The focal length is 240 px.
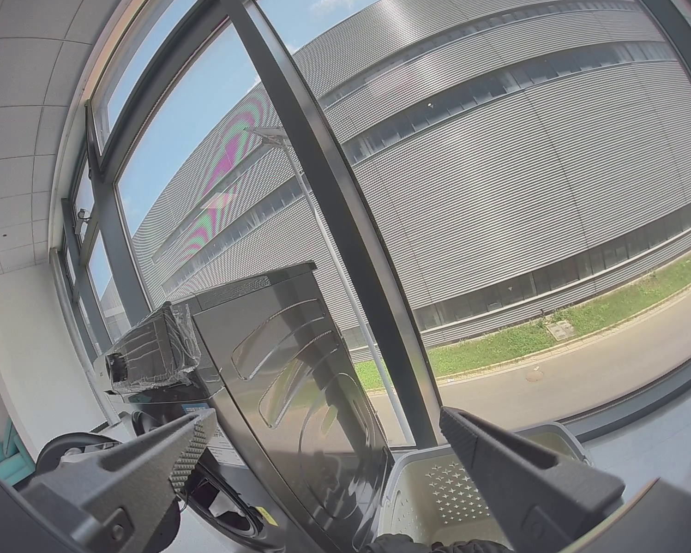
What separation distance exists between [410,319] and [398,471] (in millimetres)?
386

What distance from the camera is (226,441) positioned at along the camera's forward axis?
0.810ft

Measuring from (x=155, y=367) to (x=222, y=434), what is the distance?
12.8cm

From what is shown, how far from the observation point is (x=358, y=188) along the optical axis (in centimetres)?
65.8

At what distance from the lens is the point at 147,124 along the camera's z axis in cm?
100.6

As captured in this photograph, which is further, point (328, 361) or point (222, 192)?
point (222, 192)

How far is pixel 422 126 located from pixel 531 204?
0.347 meters

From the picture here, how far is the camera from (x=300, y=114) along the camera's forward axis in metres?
0.550

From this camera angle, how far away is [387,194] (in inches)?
25.16

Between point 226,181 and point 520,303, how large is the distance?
1.052 m

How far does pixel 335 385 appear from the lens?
19.62 inches

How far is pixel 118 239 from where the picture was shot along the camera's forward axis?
1.240 metres

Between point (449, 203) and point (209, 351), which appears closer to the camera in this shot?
point (209, 351)

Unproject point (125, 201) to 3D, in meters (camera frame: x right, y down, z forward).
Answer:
(-1.508, -0.550, 1.238)

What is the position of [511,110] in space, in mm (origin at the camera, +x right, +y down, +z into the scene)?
(433, -434, 485)

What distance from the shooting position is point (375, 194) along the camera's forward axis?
2.136ft

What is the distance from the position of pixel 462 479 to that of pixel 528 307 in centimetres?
46.4

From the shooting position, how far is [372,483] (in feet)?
1.544

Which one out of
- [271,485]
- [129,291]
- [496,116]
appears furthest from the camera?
[129,291]

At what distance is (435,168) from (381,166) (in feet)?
0.491

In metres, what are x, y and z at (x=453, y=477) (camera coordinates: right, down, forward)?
(0.266, 0.467, 0.434)

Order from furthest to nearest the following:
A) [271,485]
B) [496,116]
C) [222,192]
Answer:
[222,192] > [496,116] > [271,485]

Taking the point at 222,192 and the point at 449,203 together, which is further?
the point at 222,192
